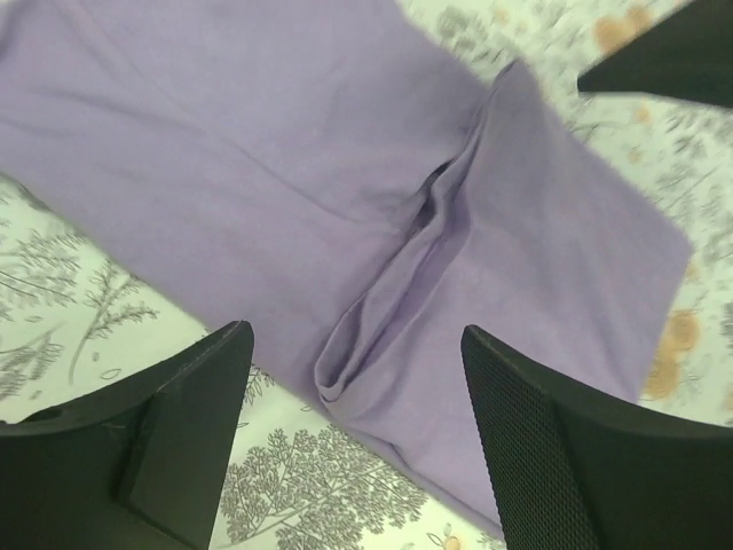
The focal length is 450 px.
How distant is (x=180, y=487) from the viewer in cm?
9.3

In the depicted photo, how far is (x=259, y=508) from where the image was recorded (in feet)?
0.762

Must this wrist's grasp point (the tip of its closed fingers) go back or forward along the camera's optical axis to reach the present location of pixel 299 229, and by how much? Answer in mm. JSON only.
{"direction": "forward", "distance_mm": 113}

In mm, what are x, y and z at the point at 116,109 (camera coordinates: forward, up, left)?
(244, 93, 132)

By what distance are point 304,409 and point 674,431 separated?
0.205 metres

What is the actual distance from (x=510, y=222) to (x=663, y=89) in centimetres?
11.9

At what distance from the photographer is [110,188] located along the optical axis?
23.6 cm

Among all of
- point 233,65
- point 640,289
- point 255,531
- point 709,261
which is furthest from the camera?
point 709,261

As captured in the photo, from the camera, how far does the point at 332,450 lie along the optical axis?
9.74 inches

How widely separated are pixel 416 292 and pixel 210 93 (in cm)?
16.9

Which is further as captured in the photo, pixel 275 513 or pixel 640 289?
pixel 640 289

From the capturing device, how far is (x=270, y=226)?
0.846 ft

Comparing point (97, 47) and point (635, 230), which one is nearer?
point (97, 47)

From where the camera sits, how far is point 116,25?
0.824 feet

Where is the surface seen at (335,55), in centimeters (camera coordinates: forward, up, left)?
(28.8, 14.4, 1.4)

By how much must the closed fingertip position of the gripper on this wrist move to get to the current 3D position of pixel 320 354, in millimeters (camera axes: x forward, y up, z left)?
(103, -24, 20)

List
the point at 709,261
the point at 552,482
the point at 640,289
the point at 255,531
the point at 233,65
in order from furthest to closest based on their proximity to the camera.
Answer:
the point at 709,261
the point at 640,289
the point at 233,65
the point at 255,531
the point at 552,482

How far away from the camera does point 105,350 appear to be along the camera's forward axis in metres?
0.224

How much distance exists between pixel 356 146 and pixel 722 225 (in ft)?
1.042

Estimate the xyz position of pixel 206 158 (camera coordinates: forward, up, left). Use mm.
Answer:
(254, 68, 86)

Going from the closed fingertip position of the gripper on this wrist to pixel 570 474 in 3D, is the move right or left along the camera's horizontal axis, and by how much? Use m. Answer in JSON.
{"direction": "right", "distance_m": 0.036}

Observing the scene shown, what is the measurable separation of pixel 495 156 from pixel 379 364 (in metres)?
0.167

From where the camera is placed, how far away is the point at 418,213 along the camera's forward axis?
0.932 feet

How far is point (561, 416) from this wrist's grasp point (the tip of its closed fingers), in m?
0.082

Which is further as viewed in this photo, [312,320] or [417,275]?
[417,275]

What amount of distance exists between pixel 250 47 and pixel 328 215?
4.51 inches

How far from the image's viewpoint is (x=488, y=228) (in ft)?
0.984
